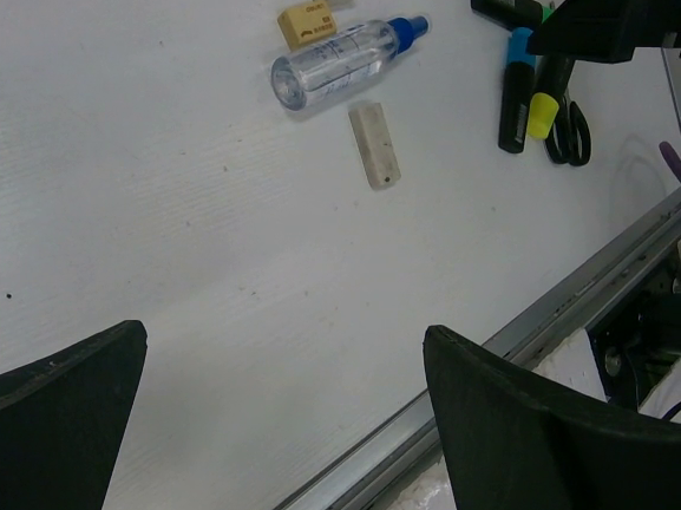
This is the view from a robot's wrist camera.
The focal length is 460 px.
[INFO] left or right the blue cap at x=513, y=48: right
